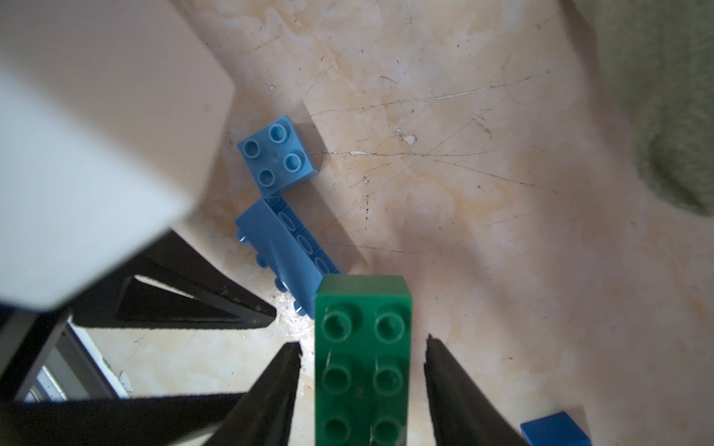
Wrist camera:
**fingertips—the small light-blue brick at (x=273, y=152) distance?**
107 millimeters

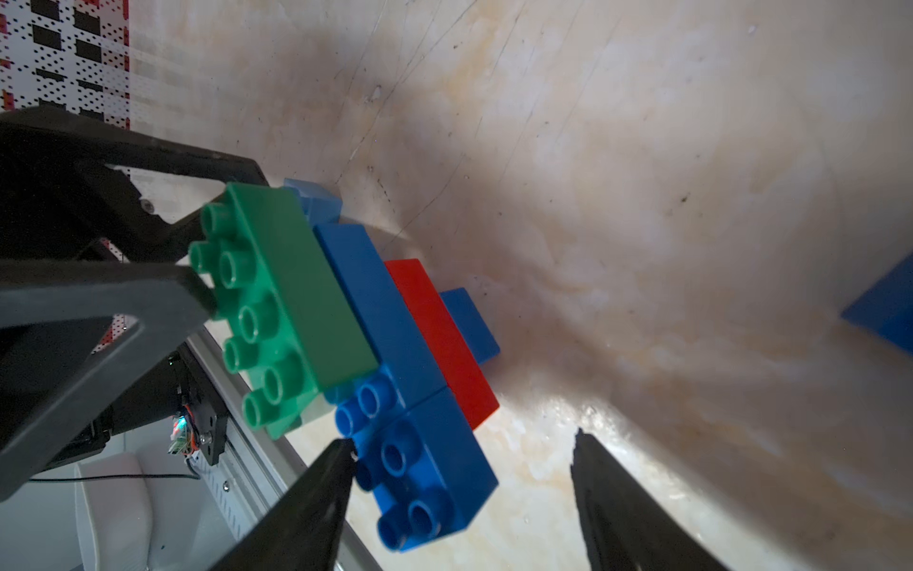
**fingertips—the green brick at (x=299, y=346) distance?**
56 millimeters

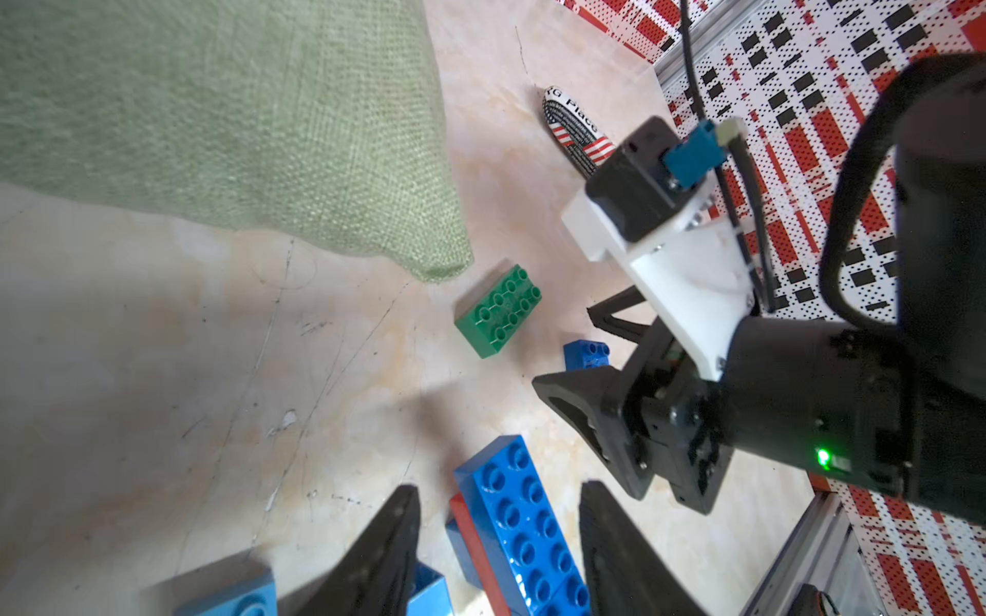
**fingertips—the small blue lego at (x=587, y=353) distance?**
193 millimeters

